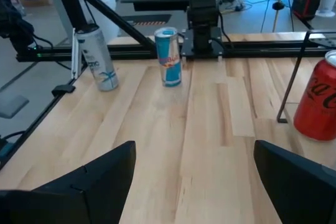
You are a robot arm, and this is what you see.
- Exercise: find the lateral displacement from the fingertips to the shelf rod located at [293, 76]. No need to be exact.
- Around 0.18 metres right.
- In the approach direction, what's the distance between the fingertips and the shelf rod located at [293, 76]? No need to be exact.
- Around 0.25 metres to go.
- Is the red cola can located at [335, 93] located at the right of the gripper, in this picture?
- yes
